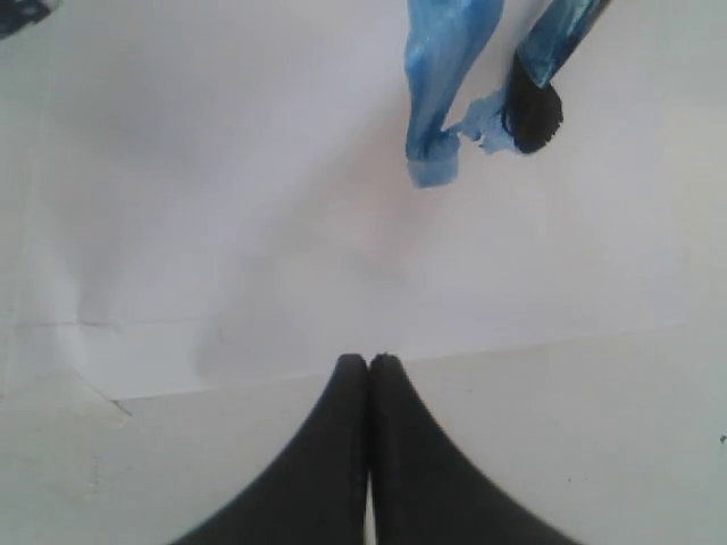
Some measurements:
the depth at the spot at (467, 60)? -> I'd estimate 18.1 cm.
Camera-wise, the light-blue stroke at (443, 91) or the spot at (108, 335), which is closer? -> The nearer one is the spot at (108, 335).
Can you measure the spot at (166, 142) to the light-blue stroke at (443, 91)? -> I'd say 8.5 cm.
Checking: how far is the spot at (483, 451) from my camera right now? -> Roughly 16.2 cm from the viewpoint.
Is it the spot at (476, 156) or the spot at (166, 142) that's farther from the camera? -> Probably the spot at (476, 156).
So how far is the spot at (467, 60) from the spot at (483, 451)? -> About 12.0 cm.
